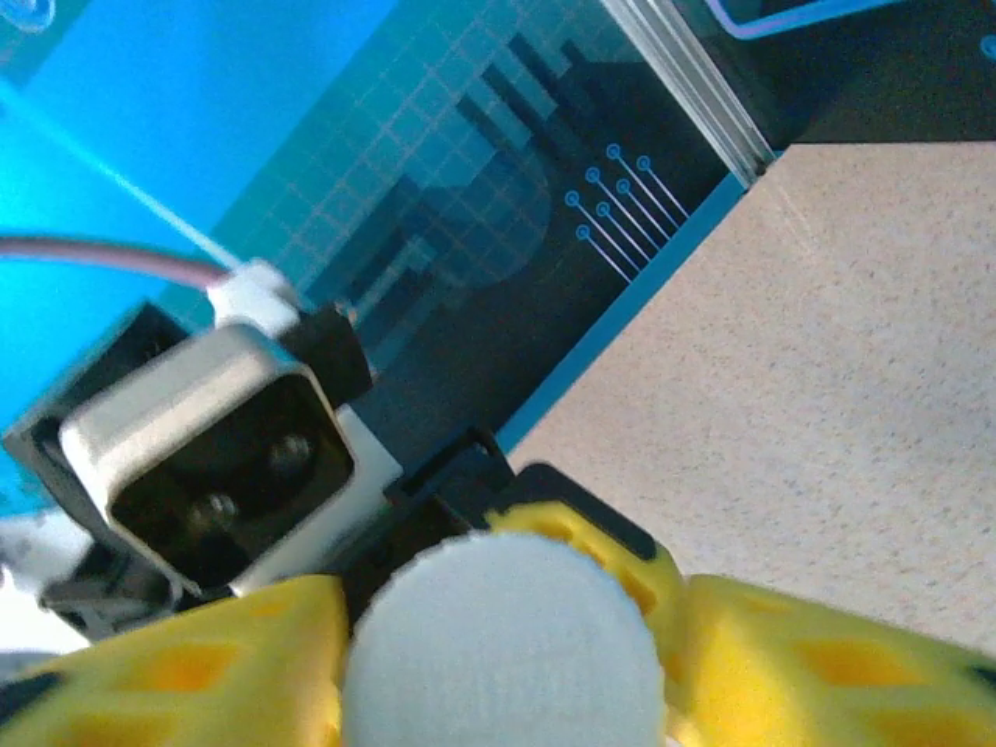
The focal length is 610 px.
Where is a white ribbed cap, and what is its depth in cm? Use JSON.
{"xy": [500, 641], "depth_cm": 7.7}
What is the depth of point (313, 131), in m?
0.625
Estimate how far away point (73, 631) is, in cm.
24.1
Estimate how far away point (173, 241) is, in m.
0.621
